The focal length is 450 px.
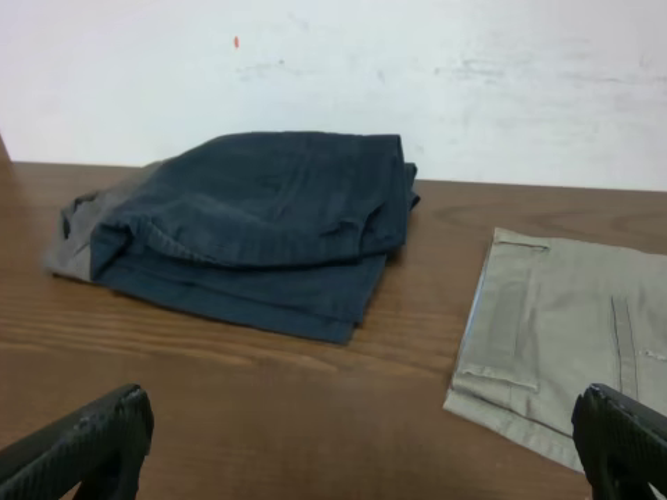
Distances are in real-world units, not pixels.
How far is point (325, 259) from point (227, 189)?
13.3 centimetres

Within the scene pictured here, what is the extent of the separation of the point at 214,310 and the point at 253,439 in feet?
0.403

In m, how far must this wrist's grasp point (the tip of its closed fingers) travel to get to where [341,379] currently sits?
0.223

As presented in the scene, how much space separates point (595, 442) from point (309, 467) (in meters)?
0.203

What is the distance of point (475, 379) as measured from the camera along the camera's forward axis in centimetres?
30.6

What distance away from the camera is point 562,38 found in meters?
0.485

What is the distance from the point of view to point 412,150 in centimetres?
57.4

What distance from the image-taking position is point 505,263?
0.427 m

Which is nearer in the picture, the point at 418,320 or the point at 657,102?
the point at 418,320

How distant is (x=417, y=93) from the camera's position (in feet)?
1.765

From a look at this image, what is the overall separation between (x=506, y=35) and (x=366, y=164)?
22.3cm

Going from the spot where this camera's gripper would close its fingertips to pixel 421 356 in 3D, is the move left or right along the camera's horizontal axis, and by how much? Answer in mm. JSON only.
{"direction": "right", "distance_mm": 59}

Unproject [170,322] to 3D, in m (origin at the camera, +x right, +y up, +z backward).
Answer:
(-0.129, -0.058, -0.368)

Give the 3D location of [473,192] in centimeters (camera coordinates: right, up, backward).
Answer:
(17.8, 7.3, -56.2)

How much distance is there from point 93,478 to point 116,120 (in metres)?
0.615

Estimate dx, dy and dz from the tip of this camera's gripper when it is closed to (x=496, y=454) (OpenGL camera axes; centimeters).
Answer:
(9.1, -8.7, -16.4)

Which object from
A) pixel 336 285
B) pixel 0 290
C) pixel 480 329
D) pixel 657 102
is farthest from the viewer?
pixel 657 102

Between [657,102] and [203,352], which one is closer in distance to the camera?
[203,352]

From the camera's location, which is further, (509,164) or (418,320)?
(509,164)

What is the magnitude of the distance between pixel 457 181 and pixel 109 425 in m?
0.559

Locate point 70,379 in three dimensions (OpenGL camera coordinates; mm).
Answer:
(-180, -89, -320)

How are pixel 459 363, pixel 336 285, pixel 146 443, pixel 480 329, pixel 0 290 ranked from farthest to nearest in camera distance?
pixel 0 290 > pixel 336 285 > pixel 480 329 > pixel 459 363 > pixel 146 443

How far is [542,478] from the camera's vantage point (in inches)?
9.65

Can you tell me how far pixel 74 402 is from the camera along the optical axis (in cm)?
30.4

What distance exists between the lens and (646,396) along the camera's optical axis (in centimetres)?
28.9

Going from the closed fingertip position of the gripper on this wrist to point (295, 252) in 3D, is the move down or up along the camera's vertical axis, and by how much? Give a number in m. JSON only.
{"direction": "up", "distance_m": 0.032}

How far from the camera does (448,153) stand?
1.870 feet
